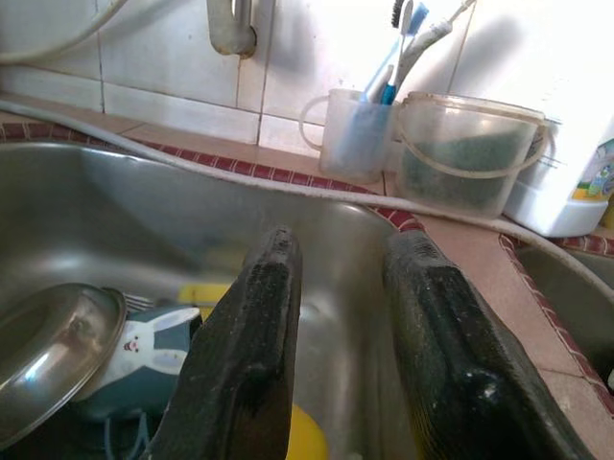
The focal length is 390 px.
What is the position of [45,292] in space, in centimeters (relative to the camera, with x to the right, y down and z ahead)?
(-21.0, 5.5, 31.0)

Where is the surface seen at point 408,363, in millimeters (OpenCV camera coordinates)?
(19, 26, 71)

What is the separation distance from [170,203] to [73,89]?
19.7 centimetres

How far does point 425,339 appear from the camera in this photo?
6.5 cm

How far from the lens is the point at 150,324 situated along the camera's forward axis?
29.1 cm

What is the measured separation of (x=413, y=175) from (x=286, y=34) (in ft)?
0.658

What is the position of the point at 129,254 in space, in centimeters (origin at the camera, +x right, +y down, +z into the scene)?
(-19.0, 3.3, 41.5)

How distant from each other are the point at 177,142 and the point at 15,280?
0.208 meters

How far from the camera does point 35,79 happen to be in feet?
1.457

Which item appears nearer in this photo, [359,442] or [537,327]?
[537,327]

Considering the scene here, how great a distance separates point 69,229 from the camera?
1.310 feet

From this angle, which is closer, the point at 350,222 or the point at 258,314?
the point at 258,314

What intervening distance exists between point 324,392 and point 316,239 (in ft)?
0.456

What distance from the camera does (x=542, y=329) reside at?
0.223 m

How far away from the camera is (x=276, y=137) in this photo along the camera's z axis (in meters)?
0.442

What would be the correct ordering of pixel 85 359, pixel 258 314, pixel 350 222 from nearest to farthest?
pixel 258 314
pixel 85 359
pixel 350 222

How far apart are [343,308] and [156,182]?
0.723 feet

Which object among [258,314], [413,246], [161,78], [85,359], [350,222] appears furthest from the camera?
[161,78]

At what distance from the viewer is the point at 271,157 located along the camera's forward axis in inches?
16.53

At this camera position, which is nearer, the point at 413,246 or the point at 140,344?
the point at 413,246

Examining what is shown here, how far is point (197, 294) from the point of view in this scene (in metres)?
0.390

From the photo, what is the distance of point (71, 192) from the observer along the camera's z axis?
387 millimetres

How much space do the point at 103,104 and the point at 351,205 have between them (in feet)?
1.037
